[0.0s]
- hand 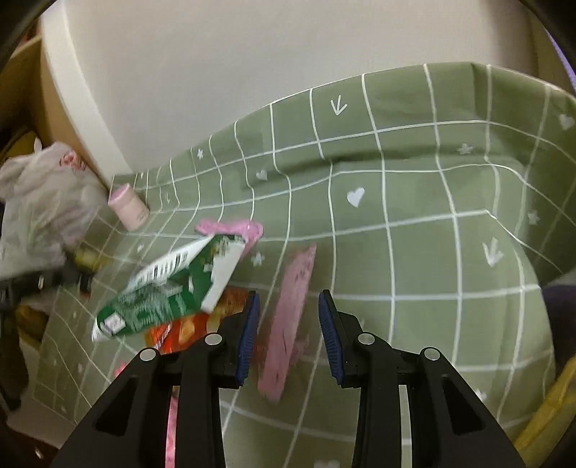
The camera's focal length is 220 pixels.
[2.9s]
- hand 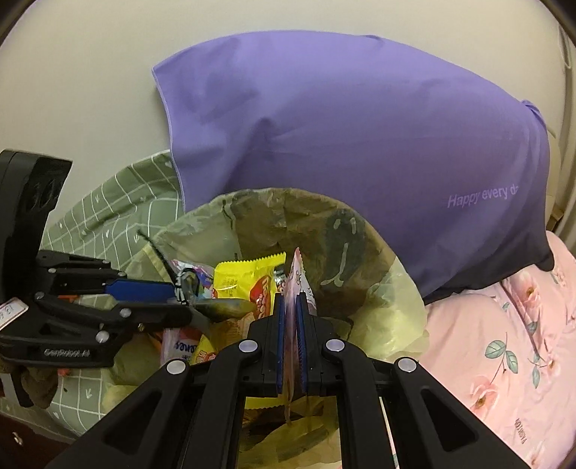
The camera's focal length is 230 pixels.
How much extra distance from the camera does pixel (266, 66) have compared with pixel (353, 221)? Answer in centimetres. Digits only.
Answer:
8.8
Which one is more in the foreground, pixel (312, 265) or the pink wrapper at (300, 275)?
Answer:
pink wrapper at (300, 275)
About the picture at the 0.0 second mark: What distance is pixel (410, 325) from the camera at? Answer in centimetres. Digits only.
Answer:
12.4
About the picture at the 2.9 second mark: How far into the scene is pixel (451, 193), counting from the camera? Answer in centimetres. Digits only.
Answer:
35.3
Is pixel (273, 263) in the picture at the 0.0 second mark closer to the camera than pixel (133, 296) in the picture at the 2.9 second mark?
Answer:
no
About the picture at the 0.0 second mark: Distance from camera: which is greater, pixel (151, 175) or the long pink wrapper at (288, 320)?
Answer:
pixel (151, 175)
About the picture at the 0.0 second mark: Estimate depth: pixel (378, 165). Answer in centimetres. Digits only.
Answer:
15.5
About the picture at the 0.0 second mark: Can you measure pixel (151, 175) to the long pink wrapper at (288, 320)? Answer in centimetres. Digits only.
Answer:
34.5
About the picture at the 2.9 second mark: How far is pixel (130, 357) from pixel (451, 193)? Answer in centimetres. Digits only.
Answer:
51.6
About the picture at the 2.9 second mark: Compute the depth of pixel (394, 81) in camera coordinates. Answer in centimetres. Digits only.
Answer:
25.4
